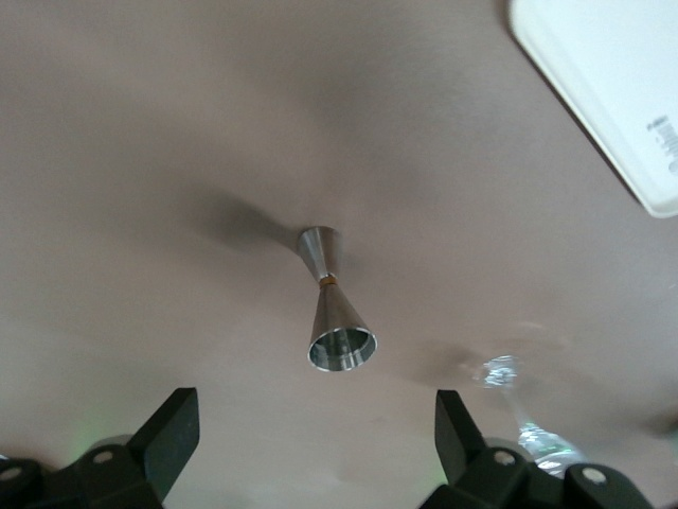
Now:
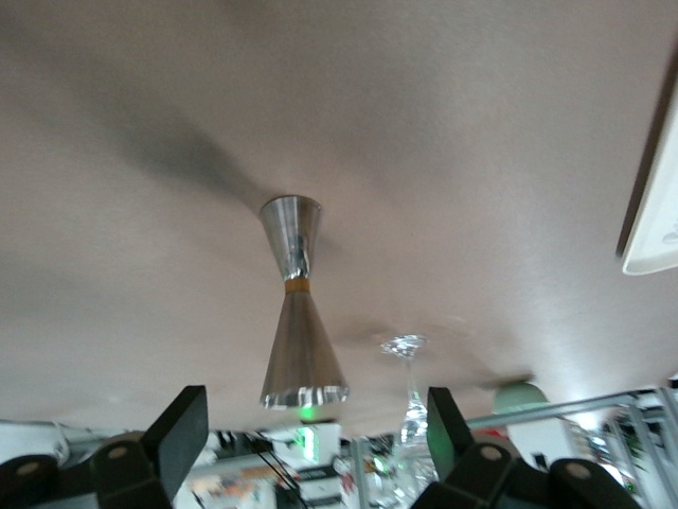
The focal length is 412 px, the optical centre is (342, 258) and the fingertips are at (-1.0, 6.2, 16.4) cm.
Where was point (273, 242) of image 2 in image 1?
[309, 263]
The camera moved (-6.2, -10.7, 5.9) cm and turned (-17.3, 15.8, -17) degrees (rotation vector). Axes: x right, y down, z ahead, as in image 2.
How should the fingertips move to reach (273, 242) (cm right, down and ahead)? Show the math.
In image 1: (309, 263)
Lens distortion: small
Corrected for the turn = (309, 263) rotated by (17.3, -15.8, 17) degrees = (205, 103)
Shift in y = 103 - 242 = -139 px
Pixels from centre = 103 - 258 = -155 px
Depth = (focal length * move down - pixels from centre * move ahead) / shift = (412 * (-10.7) - (-155) * 5.9) / (-139) = (-4408.4 - (-914.5)) / (-139) = -3493.9 / (-139) = 25.1 cm
Right of the camera = (x - centre x) * depth / focal length = (273 - 342) * 25.1 / 412 = -4.2 cm
Down from the camera = (y - centre y) * depth / focal length = (242 - 258) * 25.1 / 412 = -1.0 cm
From the fingertips = (right, down, depth) - fingertips = (-4.2, -1.0, 25.1) - (-1.0, 6.2, 16.4) = (-3.2, -7.2, 8.7) cm
Between the fingers? no
